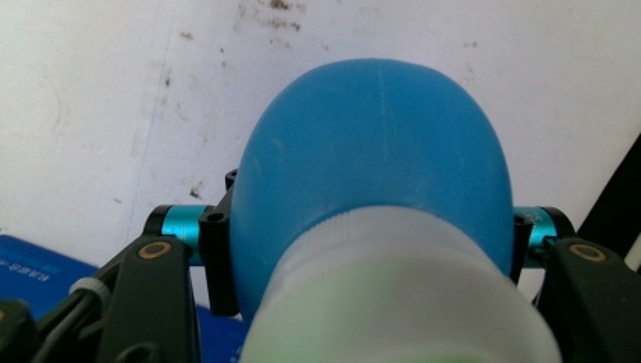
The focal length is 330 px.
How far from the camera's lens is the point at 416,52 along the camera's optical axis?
203mm

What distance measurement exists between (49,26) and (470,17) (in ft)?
0.87

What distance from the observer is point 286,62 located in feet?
0.69

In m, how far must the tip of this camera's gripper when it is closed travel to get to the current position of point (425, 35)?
0.14

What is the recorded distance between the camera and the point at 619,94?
20.4 centimetres

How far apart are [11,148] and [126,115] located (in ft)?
0.30

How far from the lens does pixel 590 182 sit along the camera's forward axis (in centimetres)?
21.9

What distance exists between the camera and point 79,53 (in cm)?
21.2

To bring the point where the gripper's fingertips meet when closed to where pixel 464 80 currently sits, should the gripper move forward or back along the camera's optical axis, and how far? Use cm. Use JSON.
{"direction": "forward", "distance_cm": 9.3}

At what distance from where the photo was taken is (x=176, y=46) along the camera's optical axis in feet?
0.69

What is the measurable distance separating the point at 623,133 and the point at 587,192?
0.04 metres

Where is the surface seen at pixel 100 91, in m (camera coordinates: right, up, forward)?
(-0.147, 0.060, 0.218)

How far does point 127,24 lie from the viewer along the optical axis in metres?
0.21

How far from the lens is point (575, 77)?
0.20 m

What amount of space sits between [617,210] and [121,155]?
0.34 m

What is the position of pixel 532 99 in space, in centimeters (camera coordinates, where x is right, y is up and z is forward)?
(13.5, 5.3, 20.7)

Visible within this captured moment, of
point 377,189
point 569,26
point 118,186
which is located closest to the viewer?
point 377,189

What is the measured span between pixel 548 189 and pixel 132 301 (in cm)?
24.8

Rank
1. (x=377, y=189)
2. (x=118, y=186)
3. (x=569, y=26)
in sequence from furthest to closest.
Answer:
(x=118, y=186) → (x=569, y=26) → (x=377, y=189)

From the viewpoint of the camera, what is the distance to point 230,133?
22.2 centimetres

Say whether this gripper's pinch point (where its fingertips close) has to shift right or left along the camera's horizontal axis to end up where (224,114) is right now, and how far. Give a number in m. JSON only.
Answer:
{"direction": "left", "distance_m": 0.074}

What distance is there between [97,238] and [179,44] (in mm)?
157

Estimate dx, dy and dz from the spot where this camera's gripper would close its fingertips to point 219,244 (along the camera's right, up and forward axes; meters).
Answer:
(-0.040, -0.011, -0.014)

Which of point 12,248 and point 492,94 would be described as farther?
point 12,248

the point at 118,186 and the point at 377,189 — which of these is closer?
the point at 377,189

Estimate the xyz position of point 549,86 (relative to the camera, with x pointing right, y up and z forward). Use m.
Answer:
(0.144, 0.060, 0.205)
